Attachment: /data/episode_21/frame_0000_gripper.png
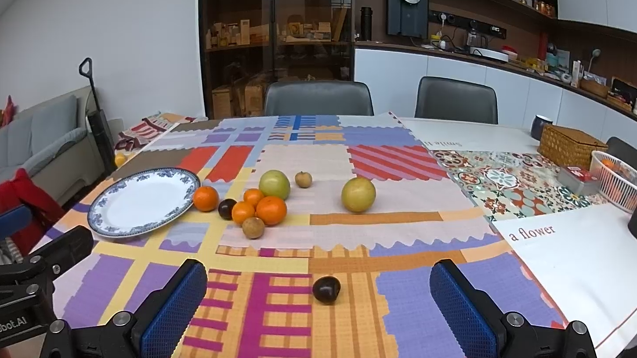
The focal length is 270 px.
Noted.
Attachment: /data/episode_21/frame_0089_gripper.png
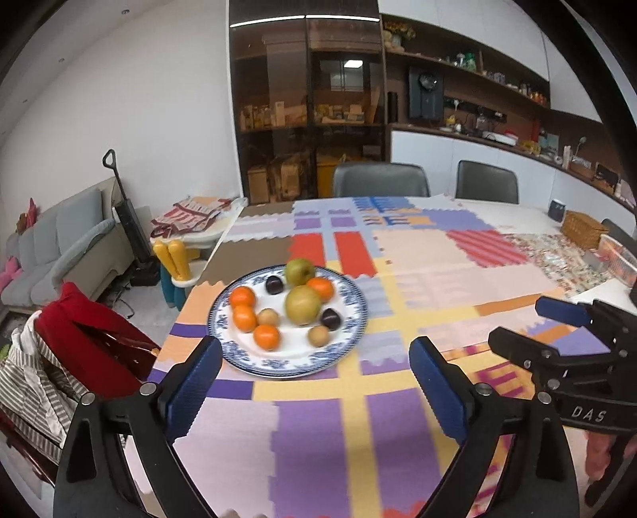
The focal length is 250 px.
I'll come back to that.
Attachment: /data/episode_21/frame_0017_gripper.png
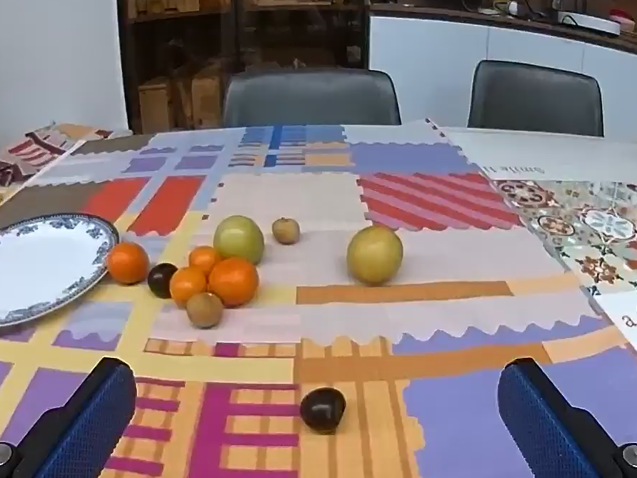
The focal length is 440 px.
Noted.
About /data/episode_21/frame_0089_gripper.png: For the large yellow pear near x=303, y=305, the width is 0.046 m.
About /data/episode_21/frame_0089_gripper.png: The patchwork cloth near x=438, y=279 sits 0.387 m from the camera.
